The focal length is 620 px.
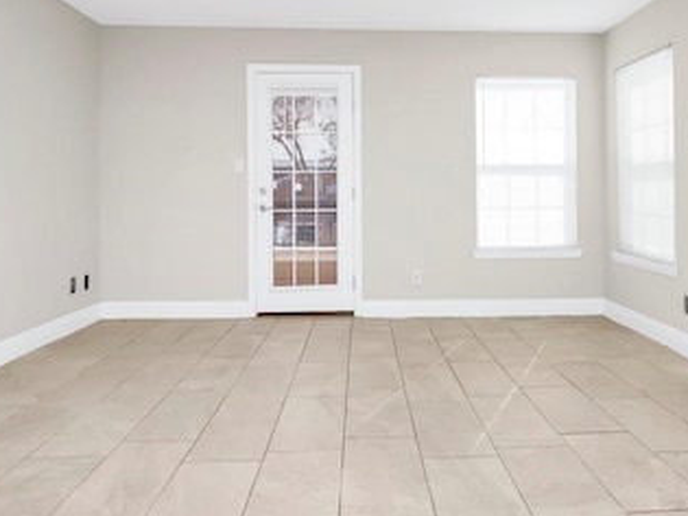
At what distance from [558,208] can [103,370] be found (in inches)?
145

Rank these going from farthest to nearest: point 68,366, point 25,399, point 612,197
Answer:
1. point 612,197
2. point 68,366
3. point 25,399

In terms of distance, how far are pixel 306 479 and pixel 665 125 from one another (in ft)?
11.1

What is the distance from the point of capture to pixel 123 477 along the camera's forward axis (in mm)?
2453

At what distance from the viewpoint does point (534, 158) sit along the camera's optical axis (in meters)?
5.17

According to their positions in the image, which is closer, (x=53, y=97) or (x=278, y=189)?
(x=53, y=97)

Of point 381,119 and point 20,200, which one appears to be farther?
point 381,119

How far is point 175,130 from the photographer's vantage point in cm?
515

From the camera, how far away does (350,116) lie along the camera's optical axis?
5.13 metres

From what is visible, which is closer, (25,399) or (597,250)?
(25,399)

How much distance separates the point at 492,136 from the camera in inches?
203

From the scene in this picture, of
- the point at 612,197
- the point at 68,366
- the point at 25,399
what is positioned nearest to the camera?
the point at 25,399

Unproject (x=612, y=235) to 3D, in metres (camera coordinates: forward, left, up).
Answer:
(5.02, -2.25, 0.21)

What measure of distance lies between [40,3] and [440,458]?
3.87m

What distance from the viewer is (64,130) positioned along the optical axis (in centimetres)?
460

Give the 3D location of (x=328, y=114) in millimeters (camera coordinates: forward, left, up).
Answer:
(5160, 118, 1231)

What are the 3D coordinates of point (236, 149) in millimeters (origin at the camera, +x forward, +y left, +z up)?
(5157, 875, 923)

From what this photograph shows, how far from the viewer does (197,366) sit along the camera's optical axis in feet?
13.0

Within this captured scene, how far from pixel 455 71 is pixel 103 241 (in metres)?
3.24

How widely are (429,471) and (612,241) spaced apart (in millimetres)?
3377

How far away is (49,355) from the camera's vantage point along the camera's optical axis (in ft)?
14.0

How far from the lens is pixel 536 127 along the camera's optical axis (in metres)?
5.14

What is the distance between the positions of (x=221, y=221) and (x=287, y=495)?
3264mm
